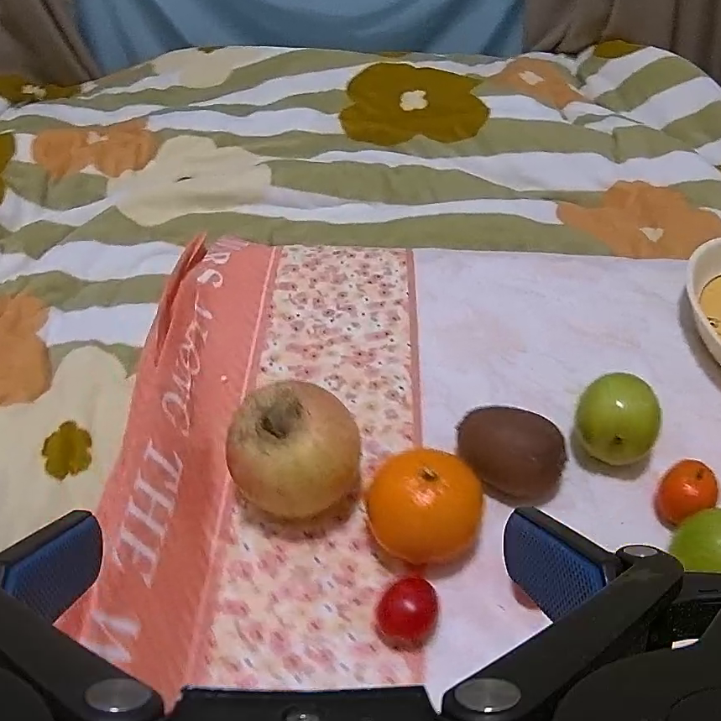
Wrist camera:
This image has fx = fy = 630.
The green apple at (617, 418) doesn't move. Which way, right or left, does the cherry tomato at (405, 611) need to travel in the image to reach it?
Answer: right
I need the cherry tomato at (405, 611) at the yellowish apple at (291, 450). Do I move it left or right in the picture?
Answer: left
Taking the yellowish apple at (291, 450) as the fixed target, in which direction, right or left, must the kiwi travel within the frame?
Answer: left
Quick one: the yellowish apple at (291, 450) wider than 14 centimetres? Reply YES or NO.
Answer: NO
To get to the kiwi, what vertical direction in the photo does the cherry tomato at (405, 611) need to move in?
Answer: up
